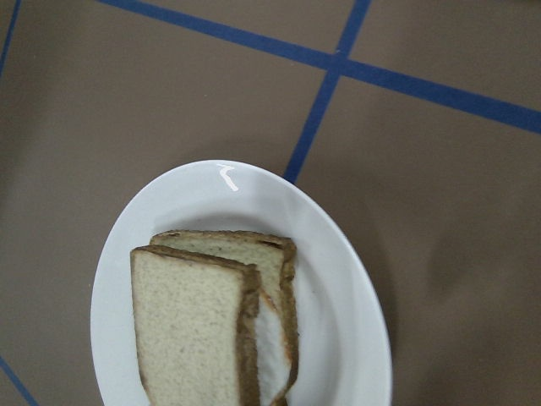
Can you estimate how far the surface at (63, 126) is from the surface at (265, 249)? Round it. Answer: 27 centimeters
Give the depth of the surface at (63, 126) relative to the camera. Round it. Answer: 38 centimeters
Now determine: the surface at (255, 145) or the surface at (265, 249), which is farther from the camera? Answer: the surface at (255, 145)
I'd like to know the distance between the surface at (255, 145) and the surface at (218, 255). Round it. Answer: 8 centimeters
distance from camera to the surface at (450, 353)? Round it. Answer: 21 centimeters
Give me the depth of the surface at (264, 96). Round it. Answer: 27 centimeters
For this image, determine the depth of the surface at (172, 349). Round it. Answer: 24 centimeters
